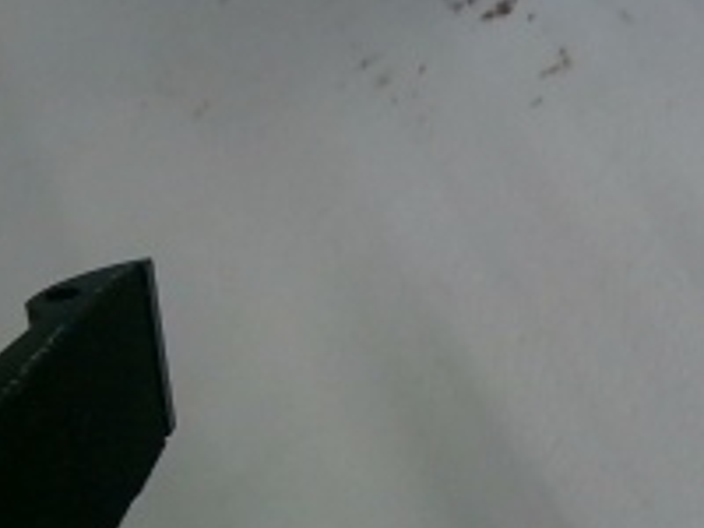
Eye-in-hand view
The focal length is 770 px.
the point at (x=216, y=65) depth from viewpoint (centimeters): 29.6
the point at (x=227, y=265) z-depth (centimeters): 26.6
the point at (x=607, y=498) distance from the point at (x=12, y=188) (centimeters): 23.0
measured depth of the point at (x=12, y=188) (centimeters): 29.0
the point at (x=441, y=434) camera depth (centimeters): 23.5
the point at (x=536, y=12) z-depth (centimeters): 28.4
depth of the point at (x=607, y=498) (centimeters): 22.2
